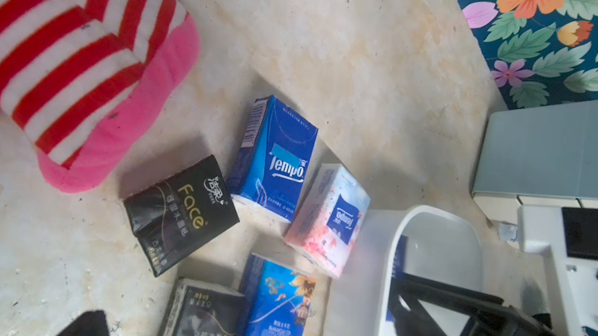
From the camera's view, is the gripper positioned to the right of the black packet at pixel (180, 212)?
Yep

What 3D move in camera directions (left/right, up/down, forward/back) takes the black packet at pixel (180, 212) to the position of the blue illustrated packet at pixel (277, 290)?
Right: 6.0 cm, down: 5.7 cm, forward: 3.1 cm

